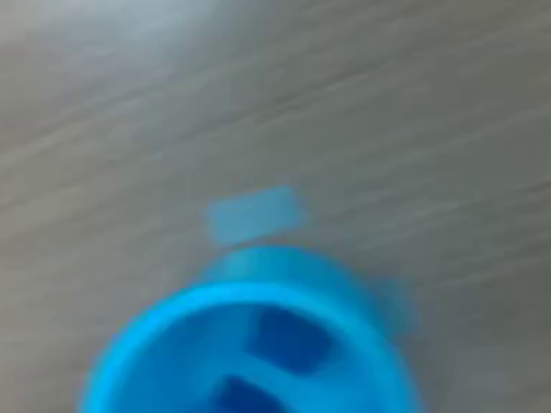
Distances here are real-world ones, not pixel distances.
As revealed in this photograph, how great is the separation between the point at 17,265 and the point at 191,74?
3.92 inches

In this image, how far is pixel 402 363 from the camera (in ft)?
1.085

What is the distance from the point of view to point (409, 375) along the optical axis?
0.331 m

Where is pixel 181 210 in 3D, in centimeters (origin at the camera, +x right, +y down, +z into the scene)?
(-3.5, 0.1, 32.3)

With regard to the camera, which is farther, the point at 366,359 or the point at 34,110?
the point at 34,110

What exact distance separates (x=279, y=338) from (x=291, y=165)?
65 mm

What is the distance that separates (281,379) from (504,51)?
0.145 m

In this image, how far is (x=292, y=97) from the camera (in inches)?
12.17

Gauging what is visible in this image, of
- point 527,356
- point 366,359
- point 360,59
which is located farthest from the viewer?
point 527,356

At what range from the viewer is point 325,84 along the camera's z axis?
30.7 cm

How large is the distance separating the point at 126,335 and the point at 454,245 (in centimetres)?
12.6

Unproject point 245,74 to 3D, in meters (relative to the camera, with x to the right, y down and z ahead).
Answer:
(-0.011, -0.047, 0.309)

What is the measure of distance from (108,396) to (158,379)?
4.5cm

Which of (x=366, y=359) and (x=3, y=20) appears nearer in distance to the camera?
(x=366, y=359)

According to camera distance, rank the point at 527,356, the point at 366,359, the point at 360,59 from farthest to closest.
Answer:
1. the point at 527,356
2. the point at 360,59
3. the point at 366,359

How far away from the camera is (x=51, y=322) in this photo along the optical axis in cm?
33.9

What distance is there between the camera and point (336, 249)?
32.2 centimetres

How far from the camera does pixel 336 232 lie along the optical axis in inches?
12.61

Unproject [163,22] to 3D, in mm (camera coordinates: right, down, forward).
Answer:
(-40, -65, 307)

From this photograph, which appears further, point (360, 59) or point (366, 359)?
point (360, 59)

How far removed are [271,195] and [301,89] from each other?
4.1cm

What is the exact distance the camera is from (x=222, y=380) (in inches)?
12.99

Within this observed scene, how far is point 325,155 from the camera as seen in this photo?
0.313 meters
